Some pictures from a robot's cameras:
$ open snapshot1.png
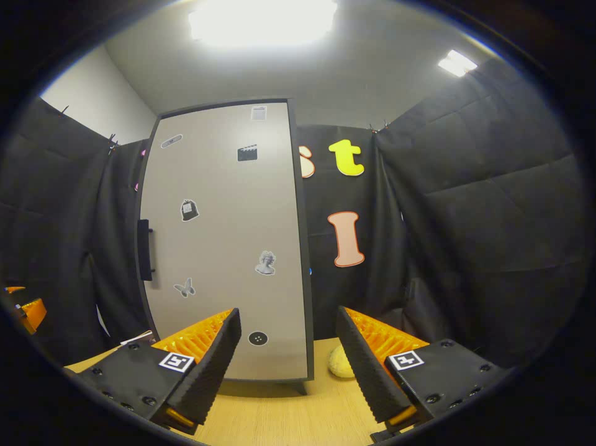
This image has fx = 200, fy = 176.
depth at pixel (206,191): 471 millimeters
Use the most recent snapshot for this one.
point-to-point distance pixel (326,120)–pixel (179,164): 1159 millimeters
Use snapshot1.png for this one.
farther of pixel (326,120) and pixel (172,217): Pixel (326,120)
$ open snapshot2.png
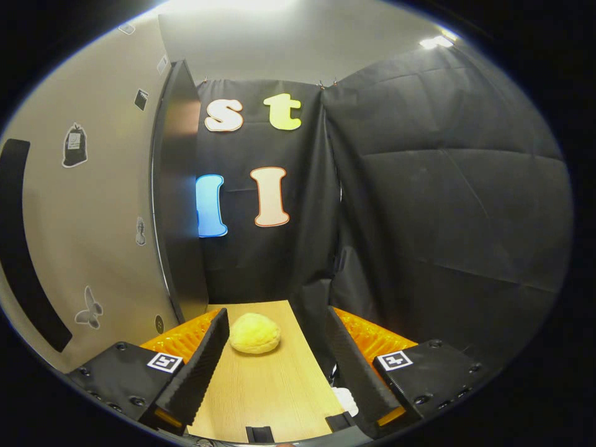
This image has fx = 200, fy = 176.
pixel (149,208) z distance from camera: 280 millimeters
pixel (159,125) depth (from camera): 259 millimeters
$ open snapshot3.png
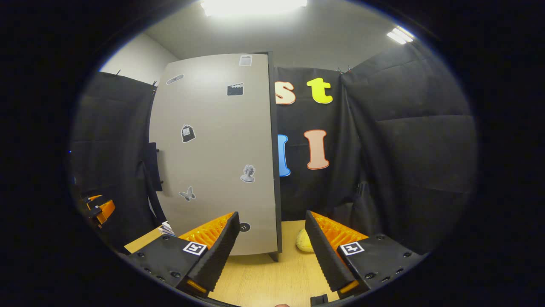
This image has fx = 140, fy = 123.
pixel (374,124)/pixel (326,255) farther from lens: Pixel (374,124)
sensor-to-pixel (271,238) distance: 391 millimeters
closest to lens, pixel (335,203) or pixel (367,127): Pixel (367,127)
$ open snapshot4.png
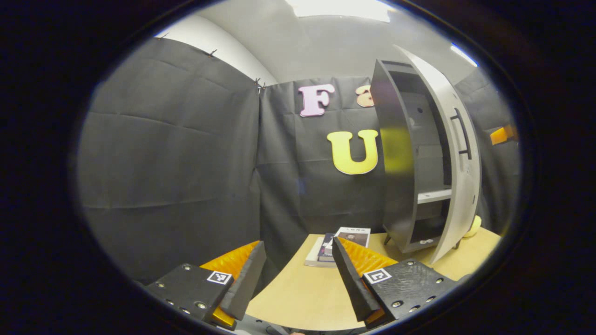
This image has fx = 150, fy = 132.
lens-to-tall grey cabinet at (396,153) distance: 535 millimeters
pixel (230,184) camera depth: 833 millimeters
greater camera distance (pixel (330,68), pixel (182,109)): Pixel (330,68)
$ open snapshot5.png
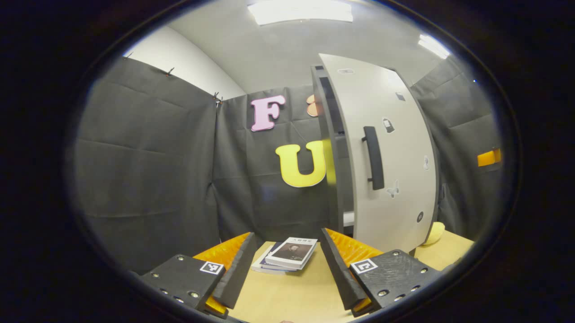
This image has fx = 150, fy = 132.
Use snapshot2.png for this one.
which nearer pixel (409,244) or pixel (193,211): Pixel (193,211)
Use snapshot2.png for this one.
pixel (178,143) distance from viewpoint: 353 millimeters
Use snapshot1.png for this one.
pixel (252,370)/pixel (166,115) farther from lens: Pixel (166,115)
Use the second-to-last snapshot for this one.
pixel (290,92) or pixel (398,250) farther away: Pixel (290,92)
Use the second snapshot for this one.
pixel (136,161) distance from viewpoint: 225 millimeters
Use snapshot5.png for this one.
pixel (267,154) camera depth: 1070 millimeters
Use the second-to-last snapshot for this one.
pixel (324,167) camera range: 1025 millimeters
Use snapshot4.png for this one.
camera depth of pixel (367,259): 91 millimeters
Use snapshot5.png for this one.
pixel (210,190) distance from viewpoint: 998 millimeters
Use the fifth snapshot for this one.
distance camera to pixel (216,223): 940 millimeters
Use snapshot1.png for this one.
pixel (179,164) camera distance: 478 millimeters
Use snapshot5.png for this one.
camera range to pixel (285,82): 2387 millimeters
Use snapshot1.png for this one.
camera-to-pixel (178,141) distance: 490 millimeters
